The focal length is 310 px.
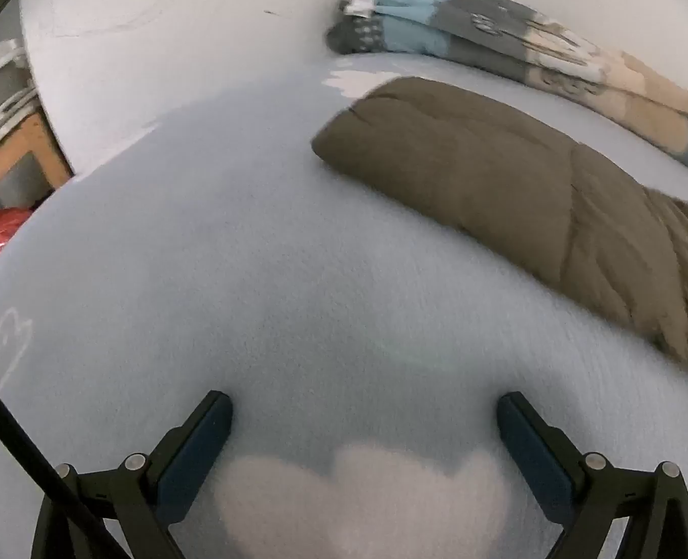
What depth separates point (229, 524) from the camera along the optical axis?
0.081m

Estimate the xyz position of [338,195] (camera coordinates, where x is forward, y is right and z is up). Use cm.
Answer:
(18.2, -0.4, 5.0)

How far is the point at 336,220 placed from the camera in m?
0.168

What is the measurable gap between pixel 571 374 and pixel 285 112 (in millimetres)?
316

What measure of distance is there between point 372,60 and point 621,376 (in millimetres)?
513

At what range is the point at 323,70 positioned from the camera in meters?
0.383

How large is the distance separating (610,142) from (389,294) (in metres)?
0.349

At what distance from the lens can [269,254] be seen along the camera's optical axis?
0.515ft

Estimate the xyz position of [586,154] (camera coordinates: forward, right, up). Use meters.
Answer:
(0.166, 0.176, 0.098)

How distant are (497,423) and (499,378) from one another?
0.061 feet

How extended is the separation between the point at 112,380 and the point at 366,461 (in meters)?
0.129

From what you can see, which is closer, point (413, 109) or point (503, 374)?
point (503, 374)

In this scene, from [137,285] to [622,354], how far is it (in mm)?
261

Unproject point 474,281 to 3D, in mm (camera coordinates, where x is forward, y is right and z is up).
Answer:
(135, 59, 0)

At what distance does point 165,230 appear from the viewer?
18.4 cm

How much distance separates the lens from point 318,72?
379 millimetres

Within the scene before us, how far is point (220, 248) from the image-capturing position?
0.540 feet

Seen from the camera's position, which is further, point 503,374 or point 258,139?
point 258,139

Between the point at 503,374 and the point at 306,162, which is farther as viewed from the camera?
the point at 306,162

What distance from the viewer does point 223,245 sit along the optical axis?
0.544ft

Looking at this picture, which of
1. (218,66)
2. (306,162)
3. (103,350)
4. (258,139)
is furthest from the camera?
(218,66)

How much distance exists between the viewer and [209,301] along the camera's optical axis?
143mm

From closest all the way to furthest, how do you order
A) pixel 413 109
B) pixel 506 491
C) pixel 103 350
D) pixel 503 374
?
pixel 506 491 < pixel 503 374 < pixel 103 350 < pixel 413 109
